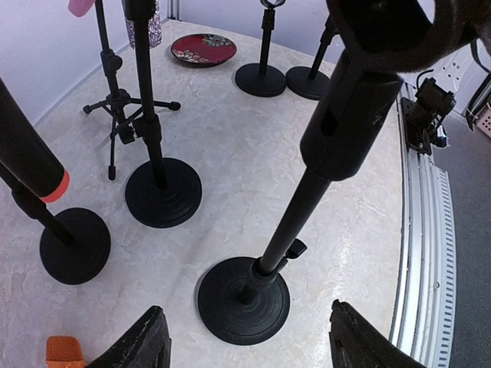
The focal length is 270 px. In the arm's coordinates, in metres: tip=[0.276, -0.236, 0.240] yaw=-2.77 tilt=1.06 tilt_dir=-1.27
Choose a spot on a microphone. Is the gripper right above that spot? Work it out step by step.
Microphone: pixel (26, 155)
Going straight down, the gripper lands at: (227, 339)
Offset right in the image ≈ -0.146 m
Offset up in the image ≈ 0.085 m
Image right, in the arm's axes = (cos(yaw), sin(yaw)) = (cos(-2.77), sin(-2.77)) = (-0.932, -0.363)
Image up, in the arm's axes = (-sin(yaw), cos(yaw)) = (0.363, -0.932)
Move = offset right · image right + offset up · image up = -0.146 · (-0.932, -0.363) + 0.085 · (0.363, -0.932) = (0.167, -0.026) m
Goal = tip + move = (0.276, -0.236) + (0.167, -0.026) = (0.443, -0.262) m
Distance to move = √(0.167² + (-0.026)²) = 0.169 m
Lined up (within 0.02 m)? 0.169 ≥ 0.02, so no
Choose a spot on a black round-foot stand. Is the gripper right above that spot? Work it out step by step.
Black round-foot stand: pixel (74, 264)
Going straight down, the gripper lands at: (227, 339)
Offset right in the image ≈ -0.201 m
Offset up in the image ≈ 0.073 m
Image right, in the arm's axes = (cos(yaw), sin(yaw)) = (cos(-2.77), sin(-2.77)) = (-0.932, -0.363)
Image up, in the arm's axes = (-sin(yaw), cos(yaw)) = (0.363, -0.932)
Move = offset right · image right + offset up · image up = -0.201 · (-0.932, -0.363) + 0.073 · (0.363, -0.932) = (0.214, 0.005) m
Goal = tip + move = (0.276, -0.236) + (0.214, 0.005) = (0.490, -0.231) m
Distance to move = √(0.214² + 0.005²) = 0.214 m
Lined up (within 0.02 m)? 0.214 ≥ 0.02, so no
